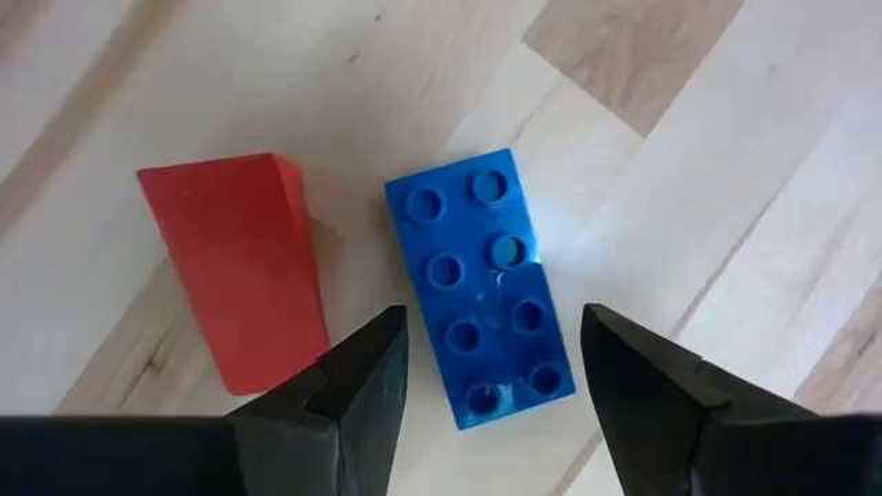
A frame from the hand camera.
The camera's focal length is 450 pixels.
What is the distance between the camera and the dark blue studded plastic brick @ (480, 288), in millimetres?
approx. 107 millimetres
What is the distance between the camera and the red smooth-sided wedge-shaped plastic brick @ (240, 269), in millimetres?
approx. 104 millimetres
Could you tell me the width of the dark blue studded plastic brick @ (480, 288), in millimetres?
approx. 30 millimetres
how long is the dark blue studded plastic brick @ (480, 288)
Measure in millimetres.
approx. 62 millimetres
